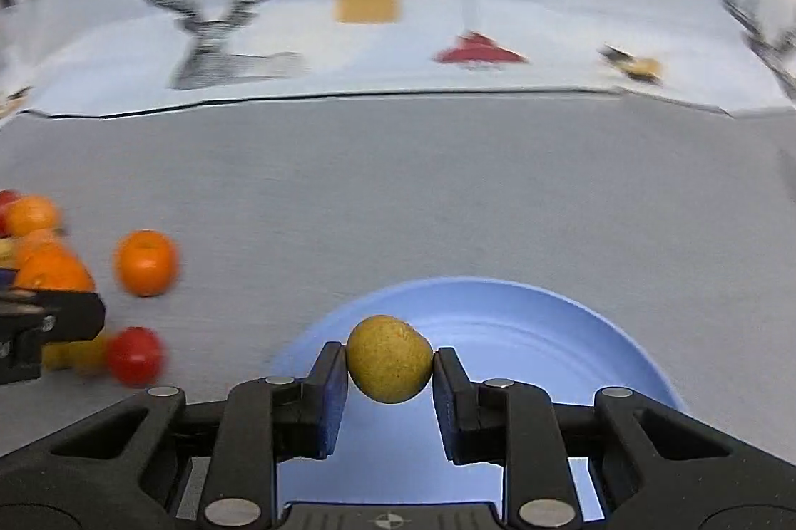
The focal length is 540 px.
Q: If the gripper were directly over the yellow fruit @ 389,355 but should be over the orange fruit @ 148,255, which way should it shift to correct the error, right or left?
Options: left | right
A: left
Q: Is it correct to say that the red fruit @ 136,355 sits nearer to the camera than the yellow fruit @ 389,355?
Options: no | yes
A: no
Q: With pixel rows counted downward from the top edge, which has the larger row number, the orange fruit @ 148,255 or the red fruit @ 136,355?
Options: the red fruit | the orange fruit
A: the red fruit
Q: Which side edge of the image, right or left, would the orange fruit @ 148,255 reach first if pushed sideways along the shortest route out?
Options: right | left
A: left
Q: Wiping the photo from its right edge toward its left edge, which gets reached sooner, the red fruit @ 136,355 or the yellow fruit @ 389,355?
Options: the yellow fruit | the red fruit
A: the yellow fruit
